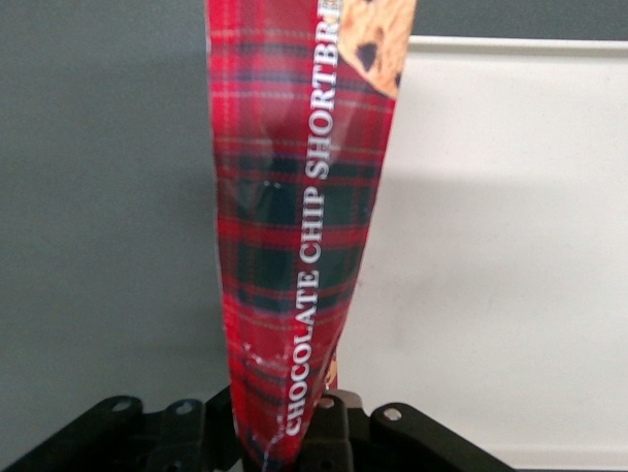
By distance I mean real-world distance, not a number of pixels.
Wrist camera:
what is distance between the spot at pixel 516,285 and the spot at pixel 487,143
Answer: Around 8.6 cm, point to point.
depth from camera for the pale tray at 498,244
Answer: Somewhere near 22.4 cm.
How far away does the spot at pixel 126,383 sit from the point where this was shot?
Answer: I'd estimate 25.3 cm.
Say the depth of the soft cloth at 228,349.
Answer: I can't find the soft cloth in this picture.
